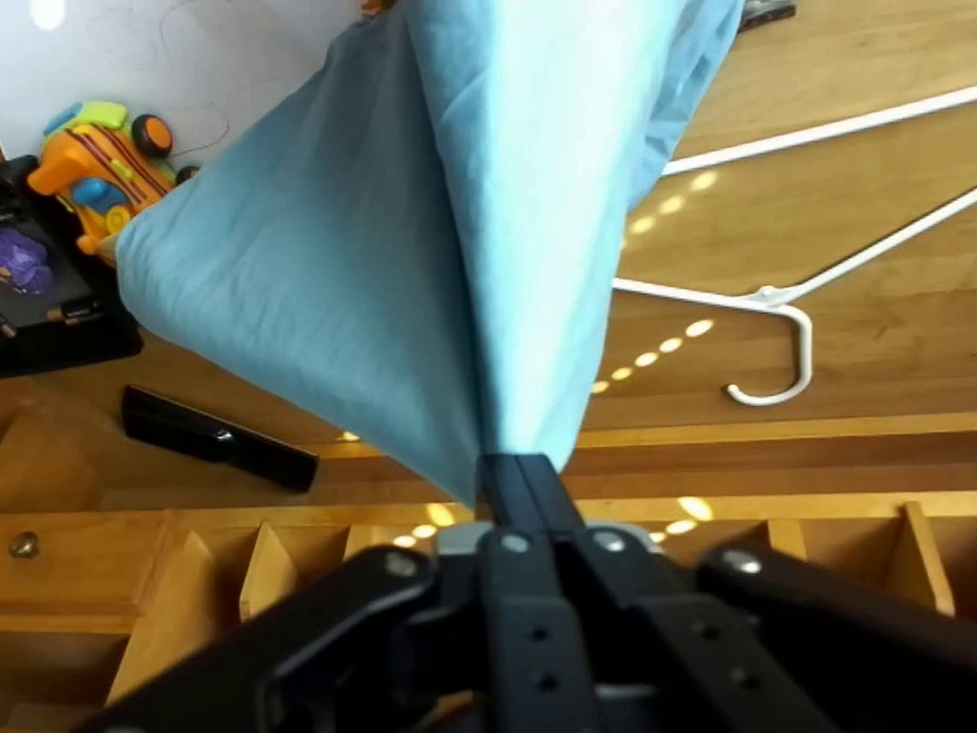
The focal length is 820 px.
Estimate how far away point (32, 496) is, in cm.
76.3
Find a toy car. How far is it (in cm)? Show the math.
Position in the image: (104, 170)
Edges: (69, 208), (151, 115)
Size in pixels = √((151 − 69)² + (208 − 115)²) = 124 px
Physical size ≈ 8.2 cm
Distance from the camera = focal length × physical size ÷ size in pixels = 820 × 8.2 ÷ 124 = 54.2 cm
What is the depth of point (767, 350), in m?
0.626
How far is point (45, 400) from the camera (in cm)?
78.1
